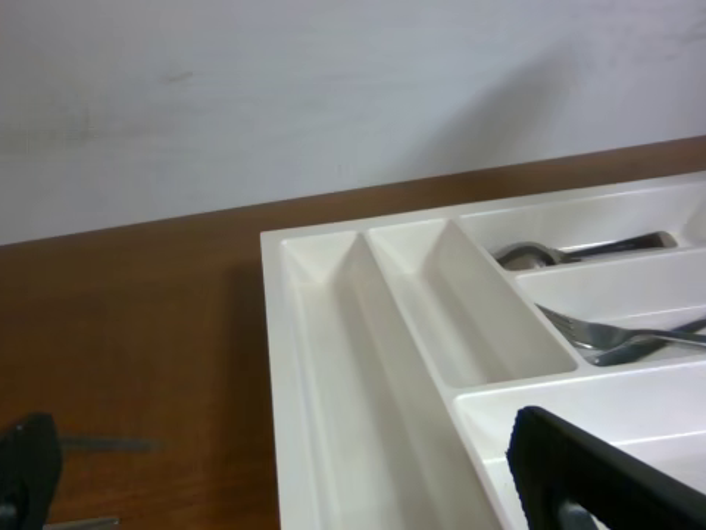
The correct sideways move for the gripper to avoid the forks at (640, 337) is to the left.
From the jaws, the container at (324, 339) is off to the right as seen in the photo.
